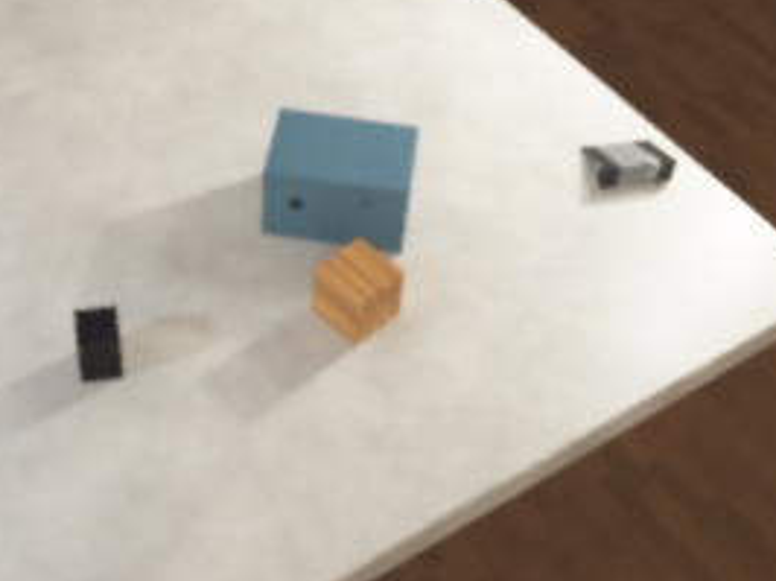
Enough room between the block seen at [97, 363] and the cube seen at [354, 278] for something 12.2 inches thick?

Nope

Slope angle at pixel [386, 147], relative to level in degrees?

Roughly 0°

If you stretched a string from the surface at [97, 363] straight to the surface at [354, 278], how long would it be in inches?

Roughly 7.4 inches

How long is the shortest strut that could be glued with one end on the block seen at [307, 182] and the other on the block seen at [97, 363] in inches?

Roughly 5.9 inches

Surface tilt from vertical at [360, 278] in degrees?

Roughly 89°

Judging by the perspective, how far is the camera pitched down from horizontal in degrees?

Roughly 49°

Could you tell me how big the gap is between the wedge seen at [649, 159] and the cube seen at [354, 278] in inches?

Roughly 8.7 inches

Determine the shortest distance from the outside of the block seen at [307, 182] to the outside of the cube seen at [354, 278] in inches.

Roughly 1.3 inches

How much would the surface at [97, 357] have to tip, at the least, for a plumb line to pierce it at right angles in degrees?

Roughly 90°

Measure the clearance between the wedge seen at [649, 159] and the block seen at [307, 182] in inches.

Roughly 6.1 inches

